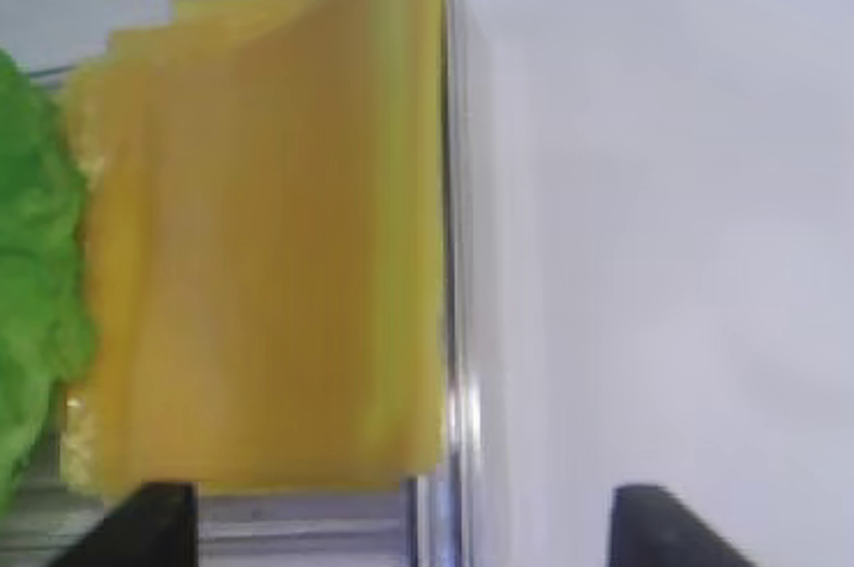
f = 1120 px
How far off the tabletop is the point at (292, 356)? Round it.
Around 2 in
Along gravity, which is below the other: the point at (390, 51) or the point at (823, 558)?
The point at (823, 558)
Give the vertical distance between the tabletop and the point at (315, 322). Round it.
Around 2 in
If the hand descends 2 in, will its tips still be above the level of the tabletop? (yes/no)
Yes
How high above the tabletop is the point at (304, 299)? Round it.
Around 2 in
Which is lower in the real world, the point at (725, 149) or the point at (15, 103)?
The point at (725, 149)
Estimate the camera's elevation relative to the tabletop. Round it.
Around 9 in
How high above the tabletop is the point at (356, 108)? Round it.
Around 3 in
